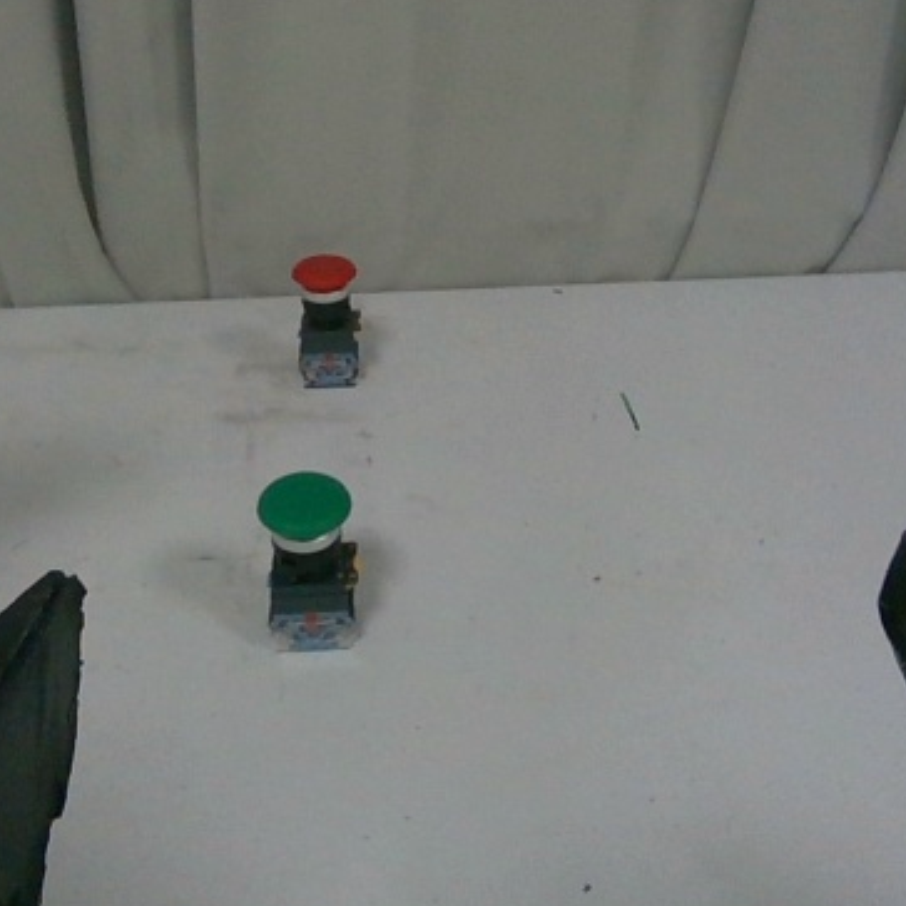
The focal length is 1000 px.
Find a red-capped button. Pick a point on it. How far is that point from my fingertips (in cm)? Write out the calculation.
Where the fingertips would meet: at (444, 575), depth ≈ 10.0 cm
Red-capped button: at (324, 272), depth ≈ 58.3 cm
Ahead = object depth - fingertip depth = 58.3 - 10.0 = 48.3 cm
Right of the fingertips ≈ -3.3 cm
Down from the fingertips ≈ -7.0 cm
Distance = √(ahead² + right² + down²) = √(48.3² + (-3.3)² + (-7.0)²) = 48.9 cm
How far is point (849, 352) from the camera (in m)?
0.631
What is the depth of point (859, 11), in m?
0.599
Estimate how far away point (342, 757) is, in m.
0.387
